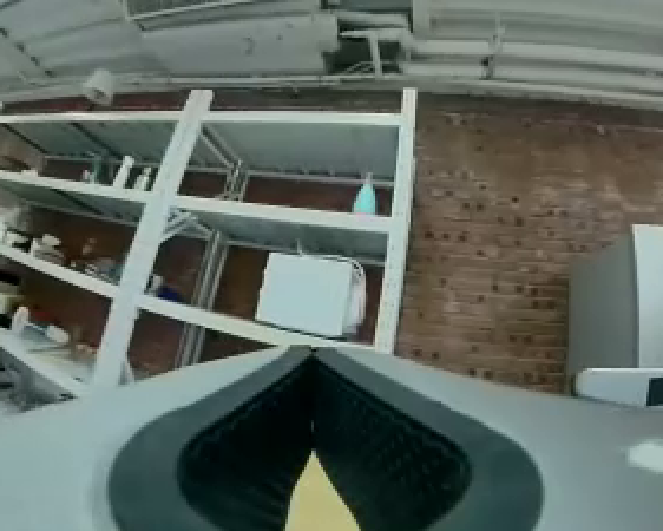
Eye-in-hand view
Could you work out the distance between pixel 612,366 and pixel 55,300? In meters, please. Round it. Around 2.98 meters, point to point.
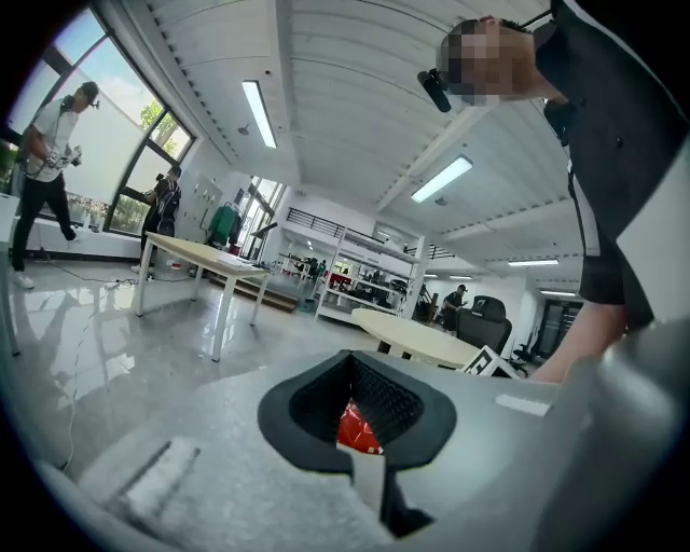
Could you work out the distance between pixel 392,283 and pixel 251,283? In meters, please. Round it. Around 2.97 meters, point to point.
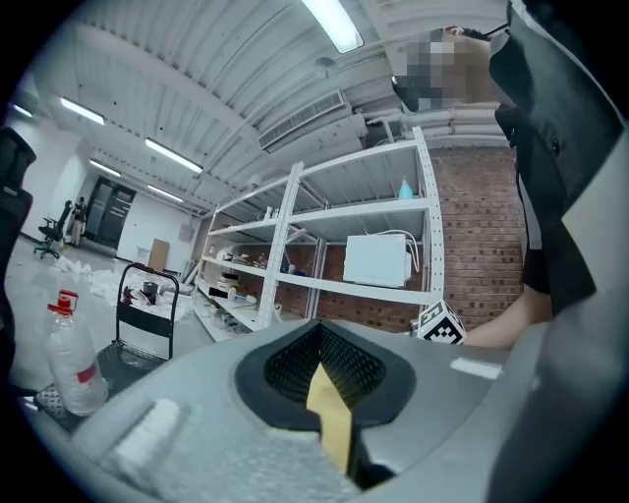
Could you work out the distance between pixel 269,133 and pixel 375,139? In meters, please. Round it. Around 1.29 meters, point to point.
